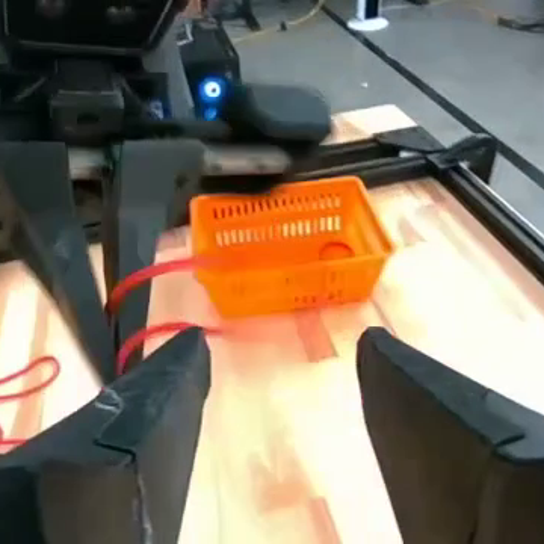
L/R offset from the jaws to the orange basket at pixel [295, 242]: Right by 3.7 centimeters.
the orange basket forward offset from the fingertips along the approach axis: 34.7 centimeters.
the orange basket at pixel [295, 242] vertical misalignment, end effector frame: Down by 8.3 centimeters.
